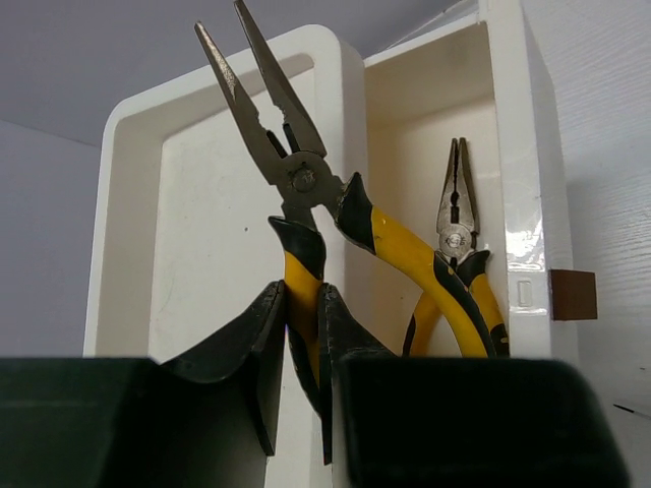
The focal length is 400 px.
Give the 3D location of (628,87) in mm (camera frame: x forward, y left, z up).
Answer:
(319, -250, 129)

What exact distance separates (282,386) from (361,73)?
0.159m

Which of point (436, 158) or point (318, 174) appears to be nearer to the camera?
point (318, 174)

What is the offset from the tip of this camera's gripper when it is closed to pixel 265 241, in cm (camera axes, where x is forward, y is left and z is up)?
(6.8, 2.3, 2.0)

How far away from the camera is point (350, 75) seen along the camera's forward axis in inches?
7.45

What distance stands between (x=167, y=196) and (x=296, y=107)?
19.3 cm

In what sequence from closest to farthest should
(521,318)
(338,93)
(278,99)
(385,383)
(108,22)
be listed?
(385,383) → (278,99) → (521,318) → (338,93) → (108,22)

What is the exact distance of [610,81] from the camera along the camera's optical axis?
327 millimetres

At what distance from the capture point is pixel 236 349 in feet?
0.279

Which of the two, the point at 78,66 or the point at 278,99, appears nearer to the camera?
the point at 278,99

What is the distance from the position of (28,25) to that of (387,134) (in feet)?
1.352

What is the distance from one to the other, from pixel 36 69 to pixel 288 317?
52.5cm

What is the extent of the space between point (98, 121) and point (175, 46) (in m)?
0.211

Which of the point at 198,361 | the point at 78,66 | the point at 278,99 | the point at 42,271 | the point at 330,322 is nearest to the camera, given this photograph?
the point at 198,361

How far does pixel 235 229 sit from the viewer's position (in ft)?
0.770

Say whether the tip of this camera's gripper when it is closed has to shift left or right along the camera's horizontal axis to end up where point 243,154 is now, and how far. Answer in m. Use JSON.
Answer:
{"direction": "left", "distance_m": 0.039}

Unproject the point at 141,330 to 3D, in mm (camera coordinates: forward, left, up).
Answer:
(282, 125, -59)

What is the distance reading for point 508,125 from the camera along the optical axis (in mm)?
152

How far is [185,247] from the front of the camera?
26.6 centimetres

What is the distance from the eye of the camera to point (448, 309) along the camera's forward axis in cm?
14.1

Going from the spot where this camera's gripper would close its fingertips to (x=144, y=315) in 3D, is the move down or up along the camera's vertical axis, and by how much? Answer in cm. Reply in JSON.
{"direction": "down", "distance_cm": 3.2}

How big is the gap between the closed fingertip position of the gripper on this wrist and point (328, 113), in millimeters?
91

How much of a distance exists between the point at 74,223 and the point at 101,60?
25.3cm

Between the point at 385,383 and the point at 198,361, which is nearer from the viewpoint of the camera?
the point at 385,383

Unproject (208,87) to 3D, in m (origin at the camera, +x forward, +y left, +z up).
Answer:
(0.237, 0.065, 0.095)

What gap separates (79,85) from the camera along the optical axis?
0.510m

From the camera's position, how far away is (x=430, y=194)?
9.42 inches
